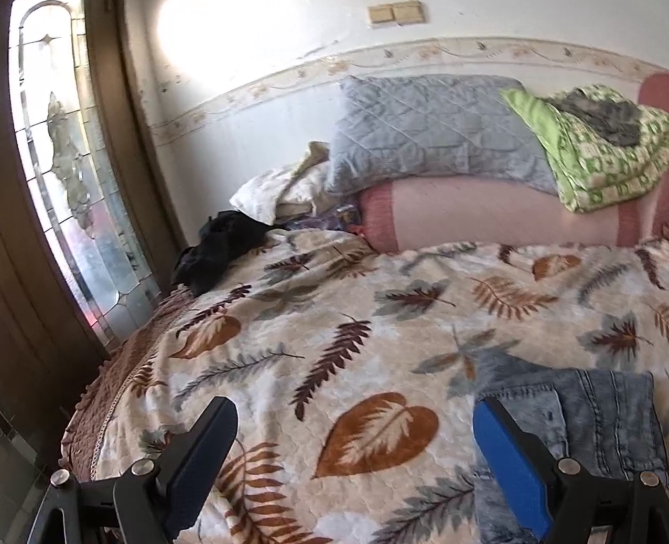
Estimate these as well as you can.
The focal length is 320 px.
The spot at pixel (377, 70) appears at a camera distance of 891mm.
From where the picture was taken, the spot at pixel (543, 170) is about 618mm away.
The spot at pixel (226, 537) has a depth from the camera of 246mm.
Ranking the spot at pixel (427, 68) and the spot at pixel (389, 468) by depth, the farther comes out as the spot at pixel (427, 68).
